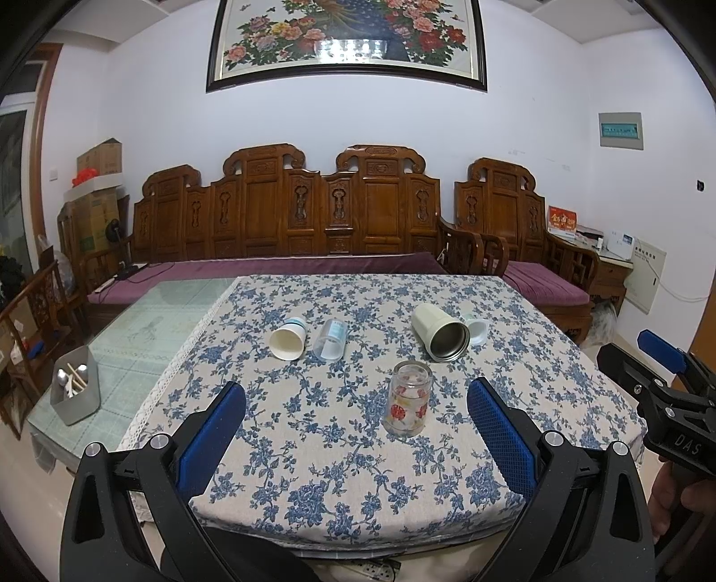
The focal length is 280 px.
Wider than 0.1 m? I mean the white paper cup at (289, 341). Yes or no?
No

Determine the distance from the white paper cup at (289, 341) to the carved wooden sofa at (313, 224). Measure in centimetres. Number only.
114.5

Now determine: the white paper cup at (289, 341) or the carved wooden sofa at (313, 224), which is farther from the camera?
carved wooden sofa

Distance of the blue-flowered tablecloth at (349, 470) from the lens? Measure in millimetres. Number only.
319

